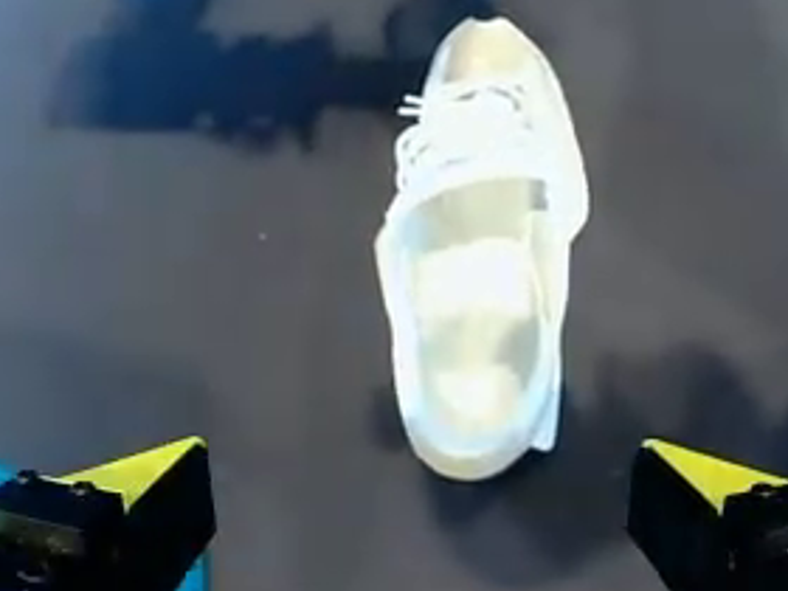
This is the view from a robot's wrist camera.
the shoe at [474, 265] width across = 0.101 metres
